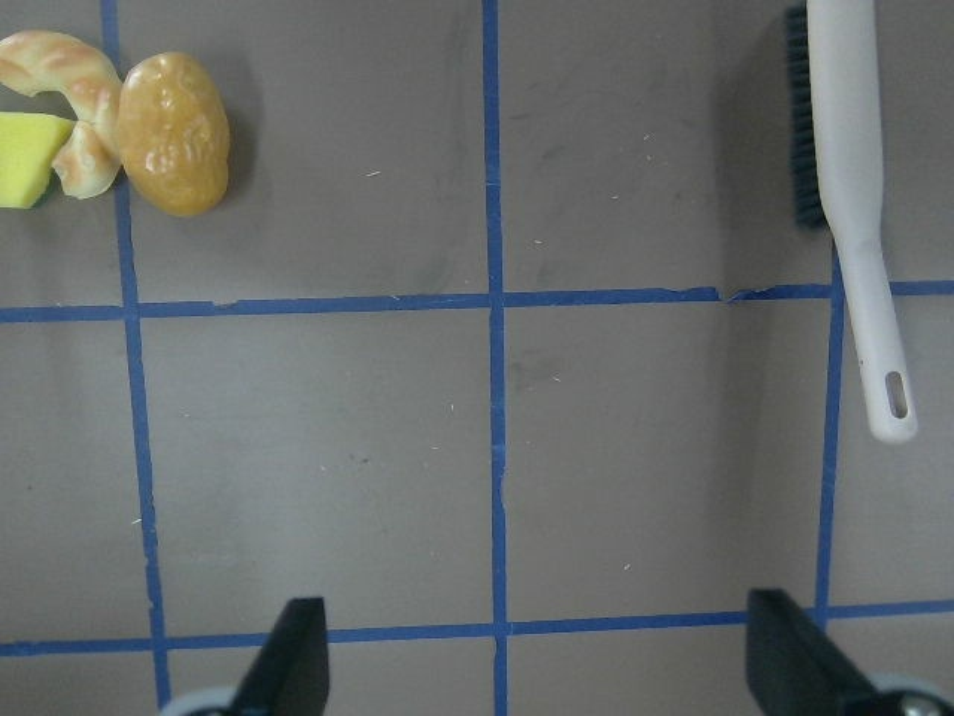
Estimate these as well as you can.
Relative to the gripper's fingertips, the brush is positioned 19 cm right, 22 cm up and 27 cm forward.
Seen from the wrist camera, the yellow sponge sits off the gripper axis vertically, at 17 cm up.
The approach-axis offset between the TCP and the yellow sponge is 27 cm.
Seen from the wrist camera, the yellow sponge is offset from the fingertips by 29 cm left.
